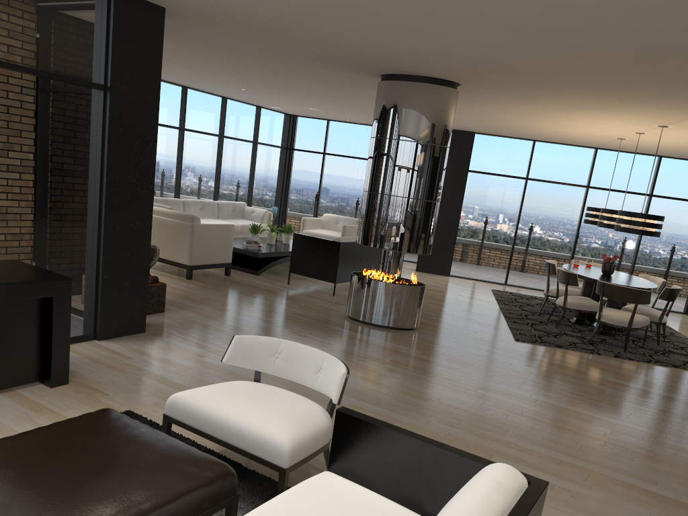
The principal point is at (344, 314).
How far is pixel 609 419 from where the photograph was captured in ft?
15.9

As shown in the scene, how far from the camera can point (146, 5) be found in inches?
183

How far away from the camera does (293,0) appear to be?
4060 mm

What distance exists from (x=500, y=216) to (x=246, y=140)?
518 cm

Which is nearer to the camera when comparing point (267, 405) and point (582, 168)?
point (267, 405)

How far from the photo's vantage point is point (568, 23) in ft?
12.2

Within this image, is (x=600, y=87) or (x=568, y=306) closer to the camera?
(x=600, y=87)

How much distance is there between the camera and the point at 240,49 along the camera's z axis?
611 cm

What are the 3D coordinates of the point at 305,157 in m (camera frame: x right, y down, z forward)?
(-0.84, -3.42, 12.91)

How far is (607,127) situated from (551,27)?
4821 millimetres

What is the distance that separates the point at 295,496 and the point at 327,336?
4071 mm

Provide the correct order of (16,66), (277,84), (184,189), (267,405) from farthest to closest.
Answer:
(184,189)
(277,84)
(16,66)
(267,405)

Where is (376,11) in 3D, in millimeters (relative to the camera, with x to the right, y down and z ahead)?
(223, -2072, 4055)

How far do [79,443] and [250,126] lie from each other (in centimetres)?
1043

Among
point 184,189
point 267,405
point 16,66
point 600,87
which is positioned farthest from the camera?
point 184,189

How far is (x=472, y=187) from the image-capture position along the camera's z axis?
11284 millimetres

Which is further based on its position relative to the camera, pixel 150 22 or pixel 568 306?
pixel 568 306

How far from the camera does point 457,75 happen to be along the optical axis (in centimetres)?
589

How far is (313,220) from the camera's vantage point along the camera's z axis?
11651 millimetres

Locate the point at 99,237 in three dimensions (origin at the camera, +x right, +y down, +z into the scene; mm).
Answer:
(-1989, -628, 4818)

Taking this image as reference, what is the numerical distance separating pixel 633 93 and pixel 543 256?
5.94 m

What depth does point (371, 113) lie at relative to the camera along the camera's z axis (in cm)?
1029

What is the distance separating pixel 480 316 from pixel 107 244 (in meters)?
5.15
